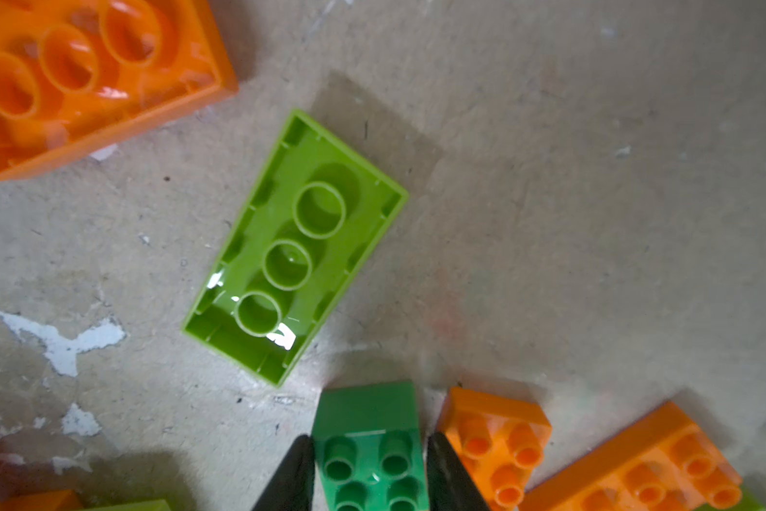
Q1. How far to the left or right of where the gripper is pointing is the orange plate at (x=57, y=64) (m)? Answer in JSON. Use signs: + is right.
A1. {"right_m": -0.070}

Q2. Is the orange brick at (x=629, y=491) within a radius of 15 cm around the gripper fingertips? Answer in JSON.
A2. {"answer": true}

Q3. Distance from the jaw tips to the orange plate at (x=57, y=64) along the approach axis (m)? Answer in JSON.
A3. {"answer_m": 0.020}

